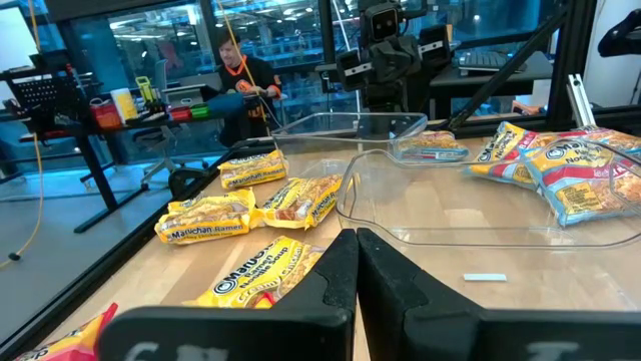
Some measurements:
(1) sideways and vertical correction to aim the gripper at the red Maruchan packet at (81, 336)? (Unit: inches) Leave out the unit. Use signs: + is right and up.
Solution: -8.2, -6.0
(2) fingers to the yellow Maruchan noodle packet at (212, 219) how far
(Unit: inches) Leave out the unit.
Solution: 14.9
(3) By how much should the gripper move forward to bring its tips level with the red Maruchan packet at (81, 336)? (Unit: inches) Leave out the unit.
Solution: 4.2
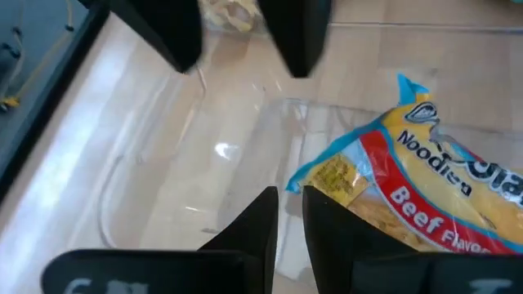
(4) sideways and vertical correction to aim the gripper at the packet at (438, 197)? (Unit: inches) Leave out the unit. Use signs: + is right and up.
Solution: +3.2, -0.6
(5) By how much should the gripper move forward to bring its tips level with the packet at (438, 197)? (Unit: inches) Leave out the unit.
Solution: 0.9
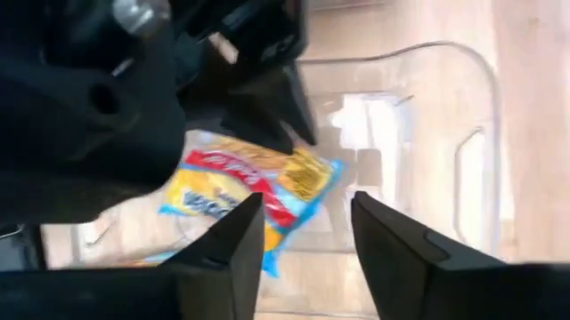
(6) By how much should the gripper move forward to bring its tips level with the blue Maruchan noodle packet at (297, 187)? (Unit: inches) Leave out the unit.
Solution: 4.2
